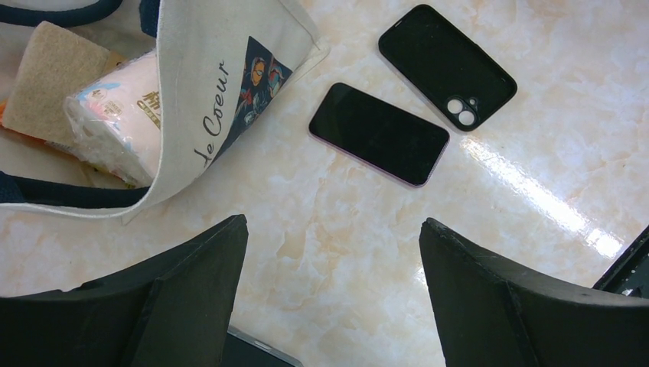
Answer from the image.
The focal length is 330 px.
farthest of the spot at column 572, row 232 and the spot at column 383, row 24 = The spot at column 383, row 24
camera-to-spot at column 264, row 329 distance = 360 mm
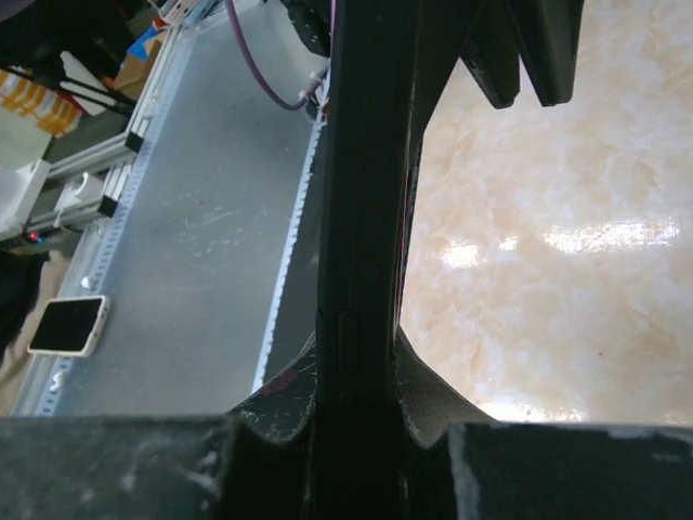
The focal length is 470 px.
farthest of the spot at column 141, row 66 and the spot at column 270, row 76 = The spot at column 141, row 66
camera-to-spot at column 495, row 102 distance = 159 mm
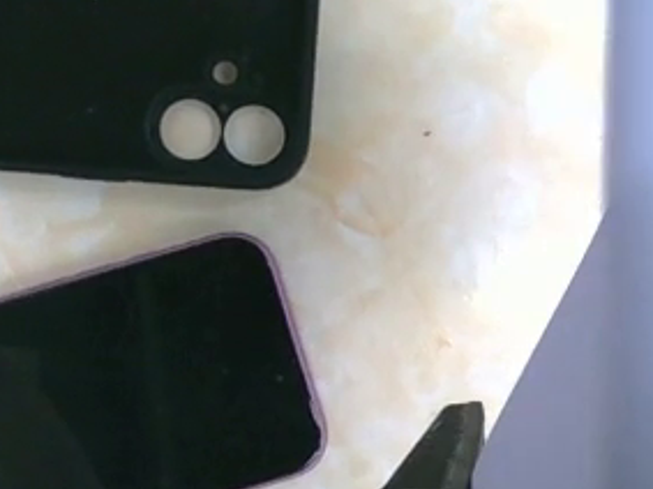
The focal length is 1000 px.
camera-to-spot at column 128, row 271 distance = 290 mm
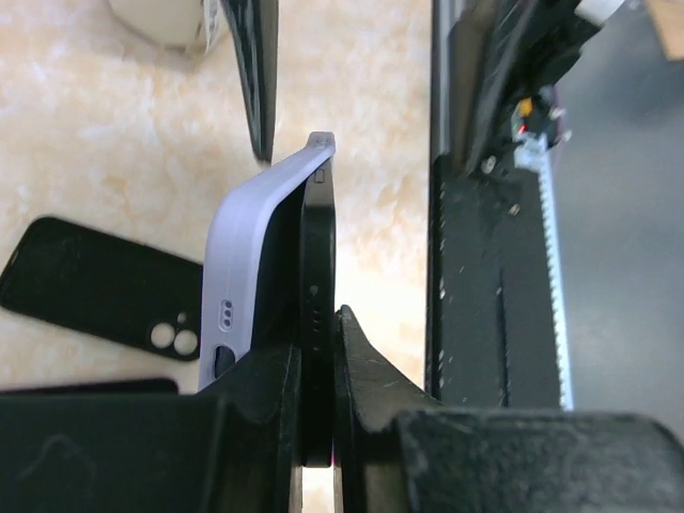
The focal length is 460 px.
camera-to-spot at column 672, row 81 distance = 632 mm
